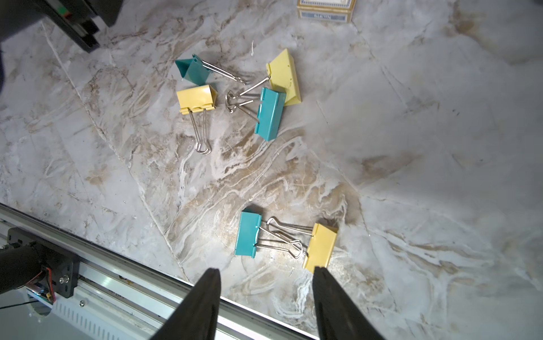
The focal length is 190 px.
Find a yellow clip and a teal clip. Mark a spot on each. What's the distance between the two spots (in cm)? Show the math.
Yellow clip: pixel (281, 71), depth ≈ 21.2 cm
Teal clip: pixel (249, 221), depth ≈ 22.8 cm
Difference in the image plane ≈ 16.4 cm
Depth difference = 22.8 − 21.2 = 1.6 cm
Distance = √(difference in the image plane² + depth difference²) = √(16.4² + 1.6²) = 16.5 cm
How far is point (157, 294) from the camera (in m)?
0.289
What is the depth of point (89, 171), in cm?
32.8
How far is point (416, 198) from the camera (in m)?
0.192
